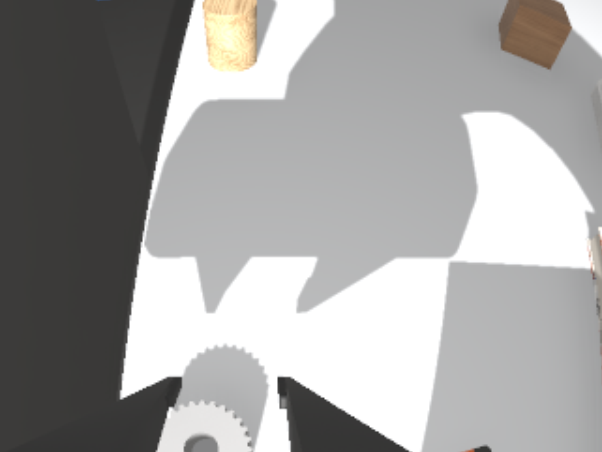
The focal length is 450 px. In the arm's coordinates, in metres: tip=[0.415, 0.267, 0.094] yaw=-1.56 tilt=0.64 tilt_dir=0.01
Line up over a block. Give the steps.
Block: pixel (533, 27)
Spot straight below the gripper: (233, 397)
Gap right in the image ≈ 0.224 m
Gap up in the image ≈ 0.254 m
Image right, in the arm's axes = (cos(yaw), sin(yaw)) = (cos(-1.56), sin(-1.56)) = (0.011, -1.000)
Image up, in the arm's axes = (-sin(yaw), cos(yaw)) = (1.000, 0.011)
Move = gap right × image right + gap up × image up = 0.224 × (0.011, -1.000) + 0.254 × (1.000, 0.011) = (0.256, -0.221) m
Goal = tip + move = (0.415, 0.267) + (0.256, -0.221) = (0.671, 0.046) m
Distance to move = √(0.256² + (-0.221)²) = 0.338 m
Lined up to begin with (within 0.02 m)? 0.338 ≥ 0.02, so no
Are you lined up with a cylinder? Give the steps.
Cylinder: pixel (231, 30)
Spot straight below the gripper: (233, 397)
Gap right in the image ≈ -0.004 m
Gap up in the image ≈ 0.203 m
Image right, in the arm's axes = (cos(yaw), sin(yaw)) = (cos(-1.56), sin(-1.56)) = (0.011, -1.000)
Image up, in the arm's axes = (-sin(yaw), cos(yaw)) = (1.000, 0.011)
Move = gap right × image right + gap up × image up = -0.004 × (0.011, -1.000) + 0.203 × (1.000, 0.011) = (0.203, 0.006) m
Goal = tip + move = (0.415, 0.267) + (0.203, 0.006) = (0.618, 0.273) m
Distance to move = √(0.203² + 0.006²) = 0.203 m
Lined up (within 0.02 m)? 0.203 ≥ 0.02, so no
